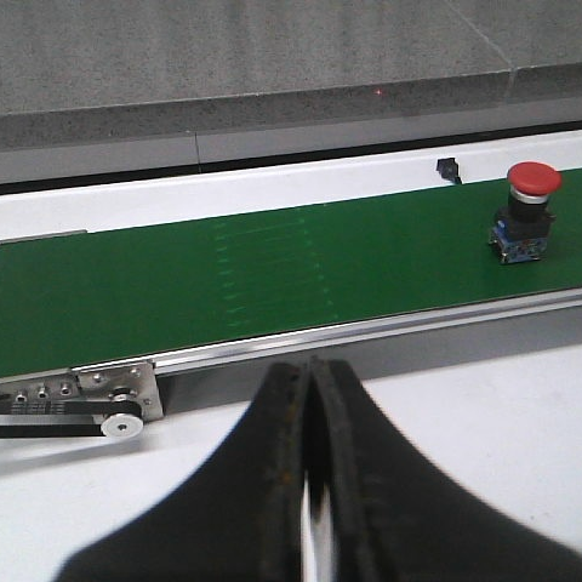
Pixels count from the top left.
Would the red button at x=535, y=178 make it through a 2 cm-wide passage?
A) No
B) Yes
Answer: A
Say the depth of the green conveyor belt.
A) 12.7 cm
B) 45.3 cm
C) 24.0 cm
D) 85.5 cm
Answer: B
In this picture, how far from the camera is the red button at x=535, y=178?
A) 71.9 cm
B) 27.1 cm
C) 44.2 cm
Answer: C
